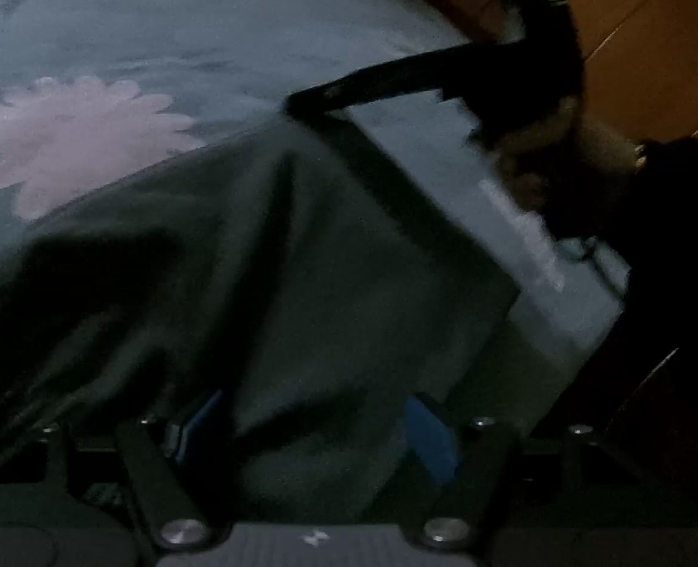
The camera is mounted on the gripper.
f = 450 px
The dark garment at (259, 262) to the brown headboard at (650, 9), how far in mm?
977
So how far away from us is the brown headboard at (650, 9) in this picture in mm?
637
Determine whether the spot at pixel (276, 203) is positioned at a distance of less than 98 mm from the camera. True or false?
false
